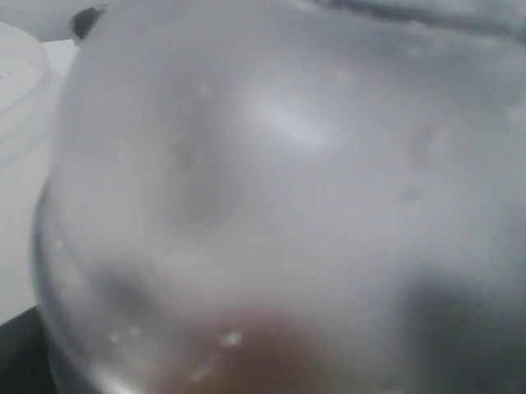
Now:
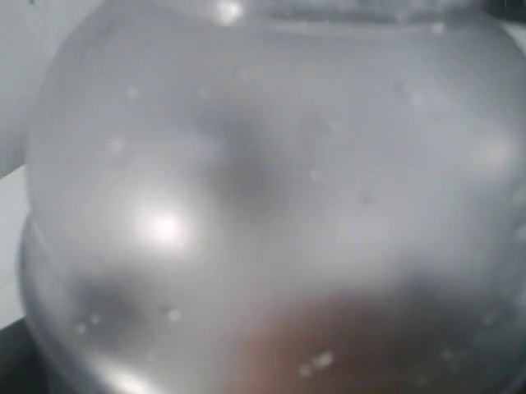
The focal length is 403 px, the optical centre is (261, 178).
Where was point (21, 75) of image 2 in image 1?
out of view
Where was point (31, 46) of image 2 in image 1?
out of view
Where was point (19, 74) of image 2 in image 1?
out of view
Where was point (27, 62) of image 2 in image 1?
out of view
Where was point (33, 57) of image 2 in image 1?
out of view
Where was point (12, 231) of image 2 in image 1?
out of view
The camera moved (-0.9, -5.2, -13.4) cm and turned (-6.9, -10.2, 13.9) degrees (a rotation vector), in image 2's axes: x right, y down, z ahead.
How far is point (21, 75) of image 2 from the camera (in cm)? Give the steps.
In image 1: out of view, so can't triangulate
Depth: about 53.9 cm
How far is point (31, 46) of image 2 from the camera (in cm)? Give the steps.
In image 1: out of view, so can't triangulate
Depth: about 53.2 cm
